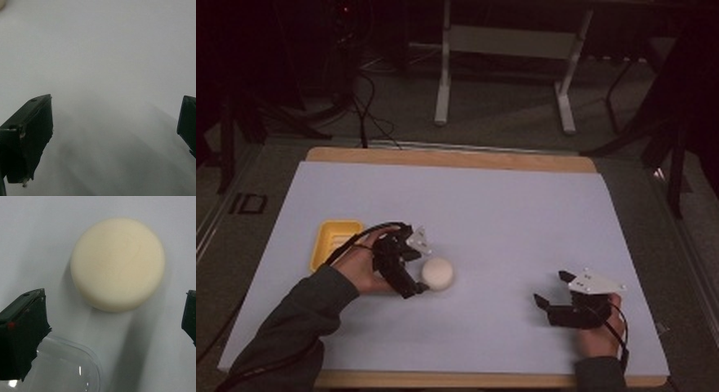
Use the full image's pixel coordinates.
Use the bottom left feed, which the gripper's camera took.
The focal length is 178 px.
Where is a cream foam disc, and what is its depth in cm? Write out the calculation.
Position in the image: (118, 264)
Endpoints: (82, 293), (154, 233)
Apparent size = sqrt((154 - 82)^2 + (293 - 233)^2) = 94 px
Actual size ≈ 6.3 cm
Depth = focal length * actual size / apparent size = 178 * 6.3 / 94 = 11.9 cm
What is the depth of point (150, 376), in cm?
13.6
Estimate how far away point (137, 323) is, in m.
0.14
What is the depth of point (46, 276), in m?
0.16
